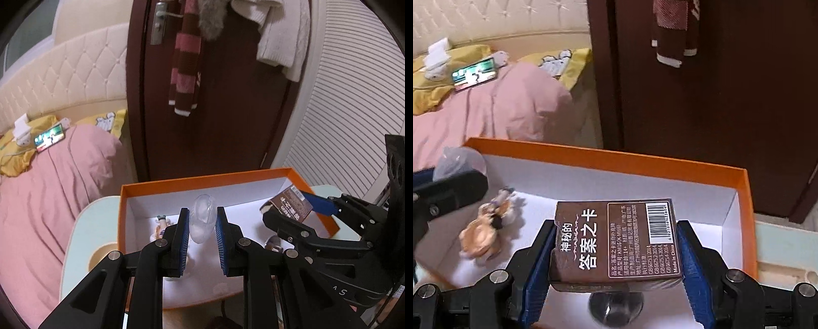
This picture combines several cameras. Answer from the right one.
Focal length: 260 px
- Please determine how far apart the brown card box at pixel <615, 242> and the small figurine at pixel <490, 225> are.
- 13.8cm
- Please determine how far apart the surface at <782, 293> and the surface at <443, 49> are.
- 113.8cm
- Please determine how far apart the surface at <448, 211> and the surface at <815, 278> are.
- 26.5cm
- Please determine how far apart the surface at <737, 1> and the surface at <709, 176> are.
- 51.2cm
